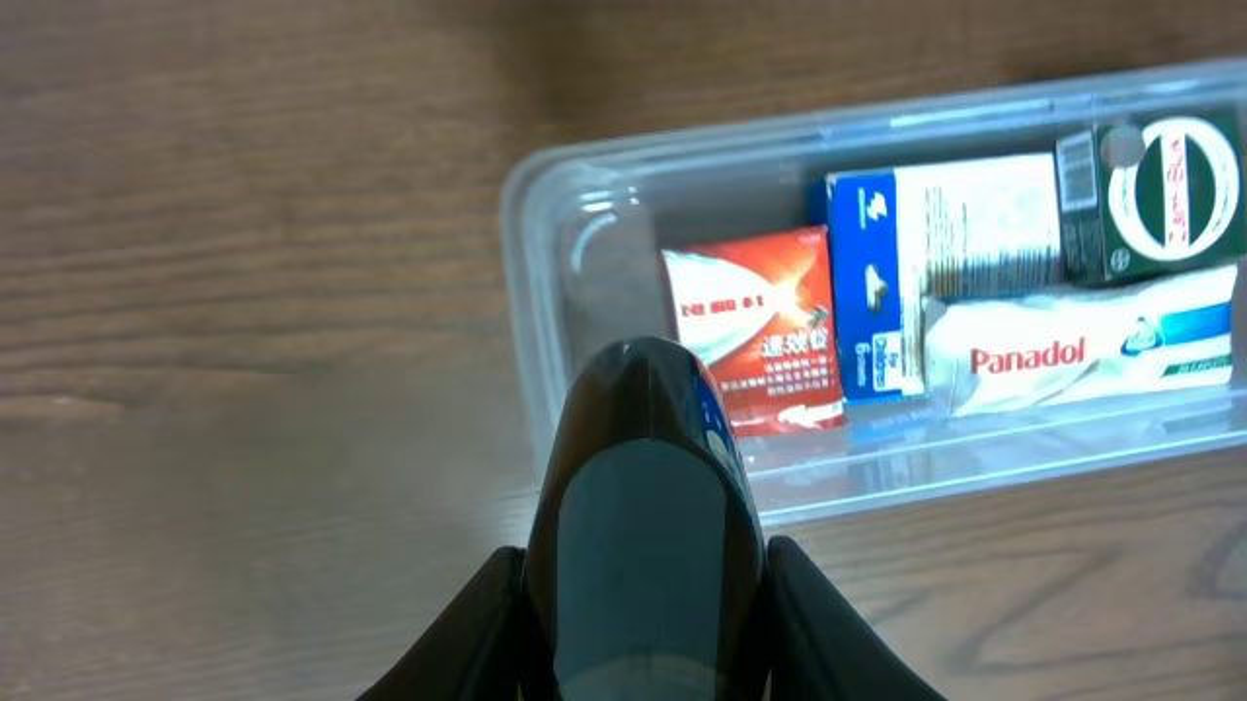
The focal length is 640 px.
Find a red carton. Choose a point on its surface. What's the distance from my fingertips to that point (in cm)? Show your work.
Where the fingertips would meet: pixel (623, 575), depth: about 9.5 cm
Red carton: pixel (751, 283), depth: about 26.5 cm
Ahead = object depth - fingertip depth = 26.5 - 9.5 = 17.0 cm
Right of the fingertips: about 5.2 cm
Down from the fingertips: about -6.2 cm
Straight-line distance = sqrt(ahead^2 + right^2 + down^2) = sqrt(17.0^2 + 5.2^2 + (-6.2)^2) = 18.8 cm
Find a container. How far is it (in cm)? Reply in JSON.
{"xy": [608, 201], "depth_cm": 29.7}
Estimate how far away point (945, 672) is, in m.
0.344
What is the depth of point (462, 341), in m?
0.302
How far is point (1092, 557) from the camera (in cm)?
34.2
